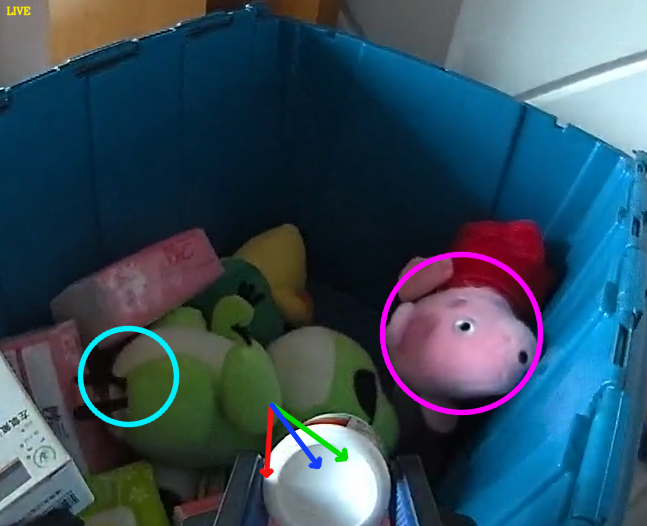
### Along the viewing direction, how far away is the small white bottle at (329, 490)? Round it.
about 10 cm

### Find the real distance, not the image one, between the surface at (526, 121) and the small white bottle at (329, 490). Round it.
about 41 cm

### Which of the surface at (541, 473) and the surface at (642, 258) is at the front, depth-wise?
the surface at (541, 473)

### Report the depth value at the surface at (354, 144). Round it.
about 53 cm

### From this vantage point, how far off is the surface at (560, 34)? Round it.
about 52 cm

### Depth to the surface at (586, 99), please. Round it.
about 55 cm

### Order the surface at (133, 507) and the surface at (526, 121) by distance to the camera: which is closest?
the surface at (133, 507)

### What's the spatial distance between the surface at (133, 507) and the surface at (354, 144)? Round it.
about 39 cm

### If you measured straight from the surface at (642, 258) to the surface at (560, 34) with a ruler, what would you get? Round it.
about 38 cm

